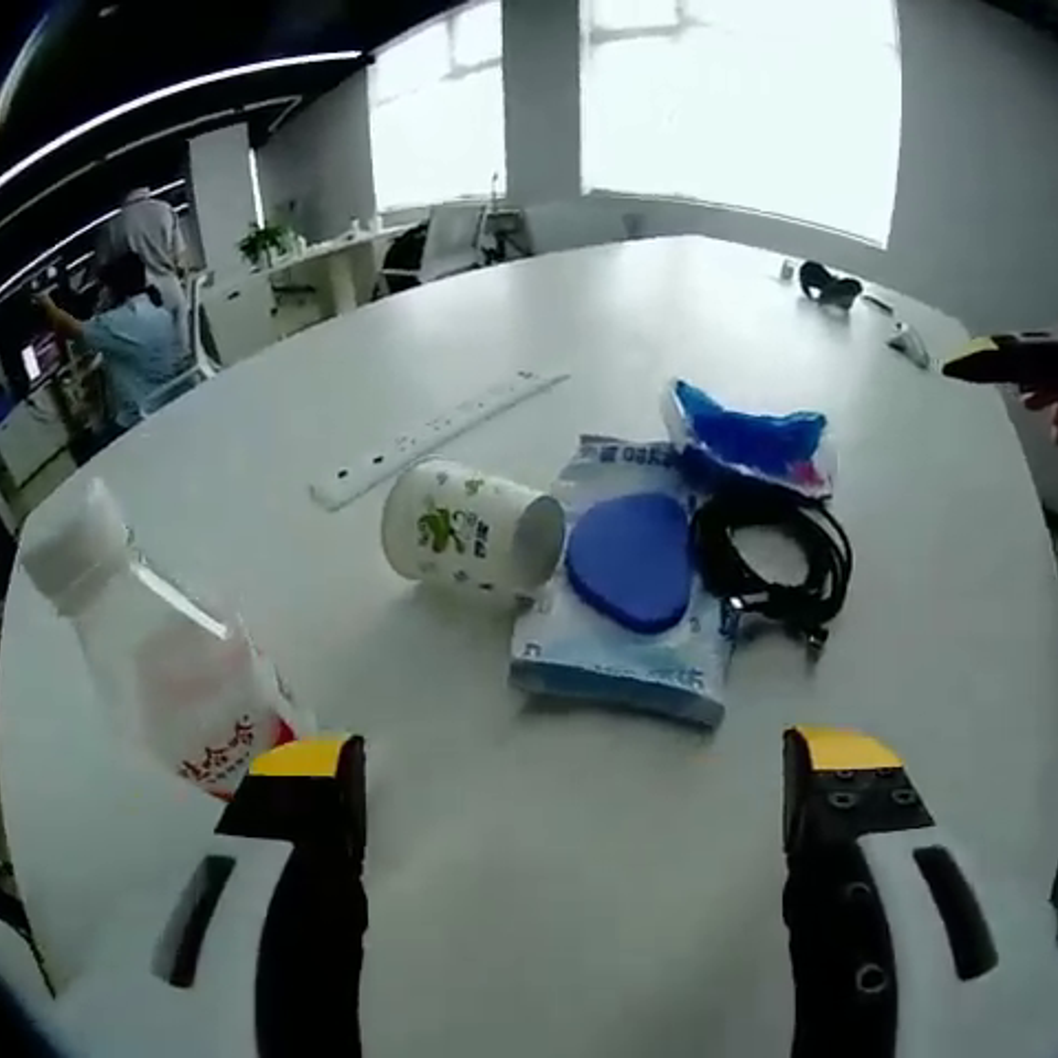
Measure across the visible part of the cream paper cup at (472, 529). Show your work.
True span ≈ 5.8 cm
Edges: (461, 586), (484, 474)
Span in pixels = √((484 − 461)² + (586 − 474)²) = 114 px
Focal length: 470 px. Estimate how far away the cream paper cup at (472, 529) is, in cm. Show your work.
Distance = focal length × true span / span in pixels = 470 × 5.8 / 114 = 23.9 cm
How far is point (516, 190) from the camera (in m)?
2.438
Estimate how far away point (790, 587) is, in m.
0.241
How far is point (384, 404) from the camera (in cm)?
45.8
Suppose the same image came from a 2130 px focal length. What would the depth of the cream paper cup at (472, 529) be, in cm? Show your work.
Distance = focal length × true span / span in pixels = 2130 × 5.8 / 114 = 108.4 cm
